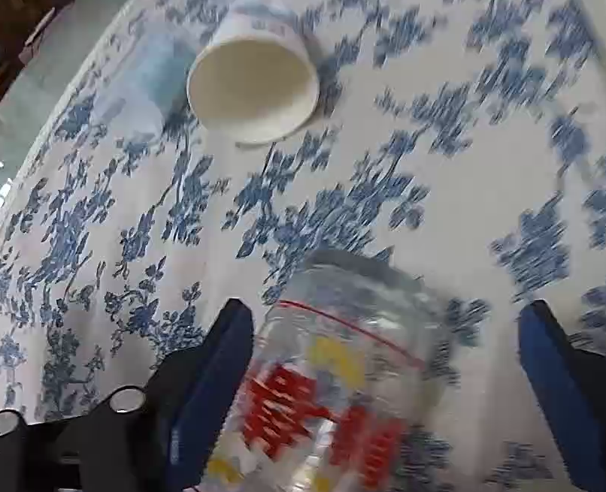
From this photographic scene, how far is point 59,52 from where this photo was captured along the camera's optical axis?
2.181 feet

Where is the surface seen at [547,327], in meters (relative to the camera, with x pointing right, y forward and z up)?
(0.056, 0.096, -0.020)

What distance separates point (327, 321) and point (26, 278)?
323 mm

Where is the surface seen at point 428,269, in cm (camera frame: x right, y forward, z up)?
(5.1, 18.5, -1.0)

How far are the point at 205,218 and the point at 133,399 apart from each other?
18.7cm

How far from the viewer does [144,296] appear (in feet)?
0.856

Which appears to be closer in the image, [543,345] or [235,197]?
[543,345]

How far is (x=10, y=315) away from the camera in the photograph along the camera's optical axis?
33.8cm

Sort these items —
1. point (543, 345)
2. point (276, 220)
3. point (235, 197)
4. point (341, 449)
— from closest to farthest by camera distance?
point (543, 345), point (341, 449), point (276, 220), point (235, 197)

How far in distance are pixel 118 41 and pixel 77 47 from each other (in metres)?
0.171

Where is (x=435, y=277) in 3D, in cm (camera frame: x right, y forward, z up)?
(5.3, 18.1, -1.3)

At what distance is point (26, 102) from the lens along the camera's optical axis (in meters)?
0.622

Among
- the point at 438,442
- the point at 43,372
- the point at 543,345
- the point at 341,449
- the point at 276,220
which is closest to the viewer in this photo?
the point at 543,345

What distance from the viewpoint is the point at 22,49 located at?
1397 millimetres

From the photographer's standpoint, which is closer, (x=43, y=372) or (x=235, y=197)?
(x=235, y=197)

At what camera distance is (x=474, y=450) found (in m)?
0.145

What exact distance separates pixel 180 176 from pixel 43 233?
16.7 centimetres

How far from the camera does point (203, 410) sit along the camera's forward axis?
88mm

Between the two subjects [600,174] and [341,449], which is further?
[600,174]

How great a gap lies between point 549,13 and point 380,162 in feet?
0.444

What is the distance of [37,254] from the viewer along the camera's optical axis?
352mm

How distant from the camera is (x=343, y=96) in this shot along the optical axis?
0.843 ft

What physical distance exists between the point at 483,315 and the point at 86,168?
1.122ft
